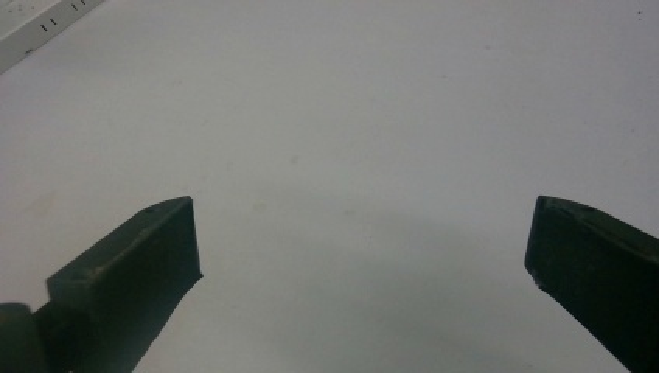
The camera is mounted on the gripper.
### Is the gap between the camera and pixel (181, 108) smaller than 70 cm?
Yes.

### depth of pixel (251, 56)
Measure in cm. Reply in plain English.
The picture puts pixel (251, 56) at a depth of 31.3 cm.

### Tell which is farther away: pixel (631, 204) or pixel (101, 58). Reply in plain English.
Depth comparison of pixel (631, 204) and pixel (101, 58): the farther is pixel (101, 58).

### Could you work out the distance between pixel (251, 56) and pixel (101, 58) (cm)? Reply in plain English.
Pixel (251, 56) and pixel (101, 58) sit about 16.3 cm from each other.

